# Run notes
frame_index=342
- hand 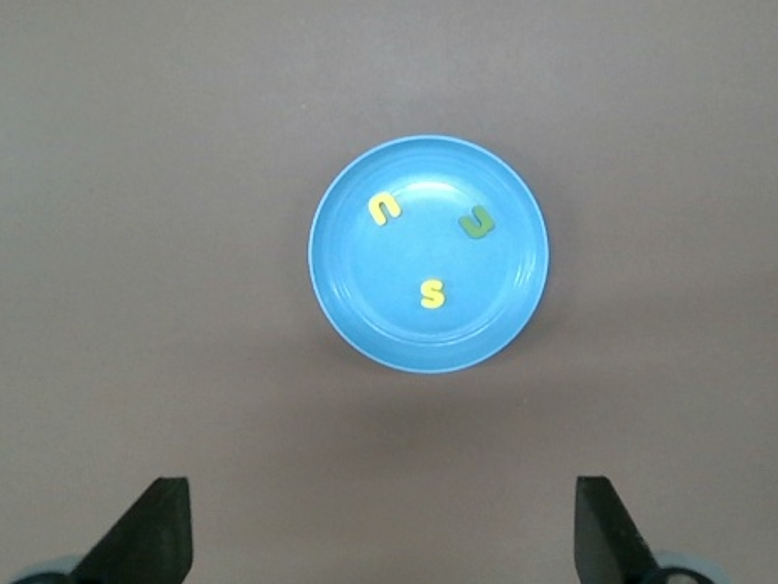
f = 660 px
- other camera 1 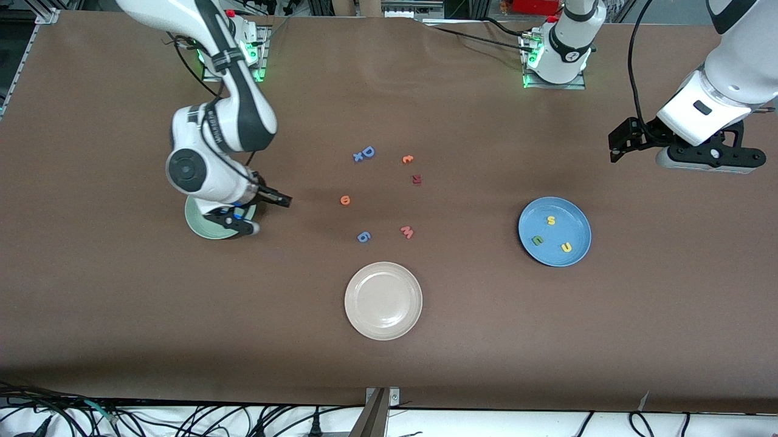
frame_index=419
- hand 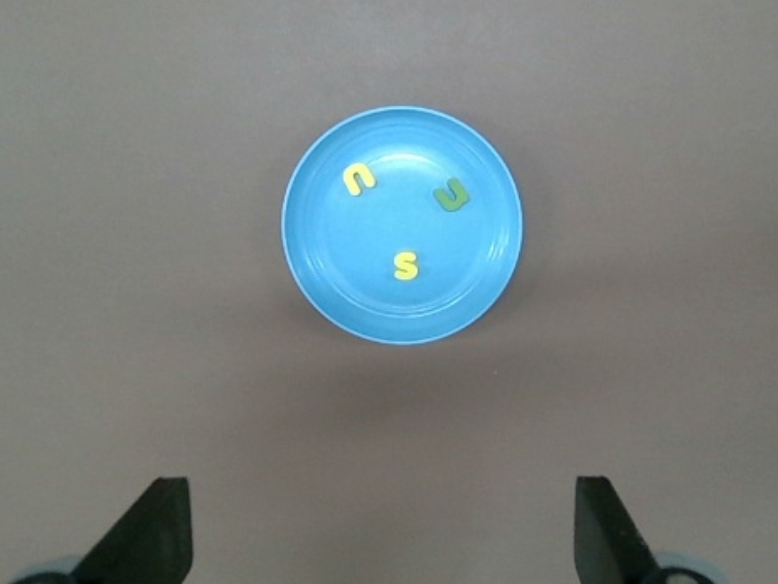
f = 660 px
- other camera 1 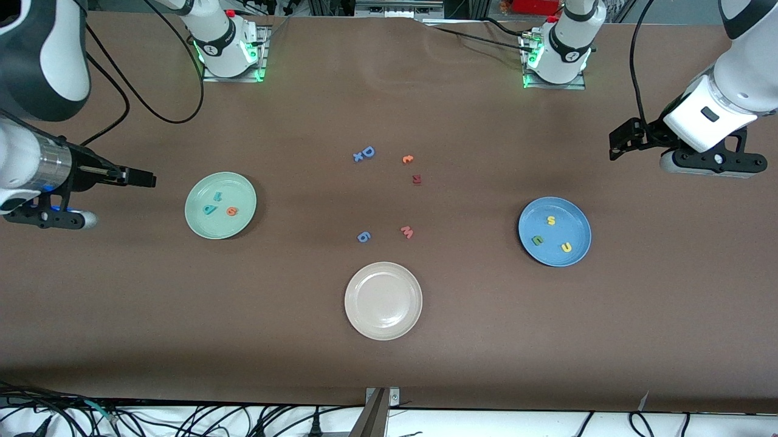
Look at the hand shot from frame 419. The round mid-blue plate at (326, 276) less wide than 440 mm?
yes
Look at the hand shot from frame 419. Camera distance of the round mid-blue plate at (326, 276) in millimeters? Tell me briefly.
Roughly 551 mm.
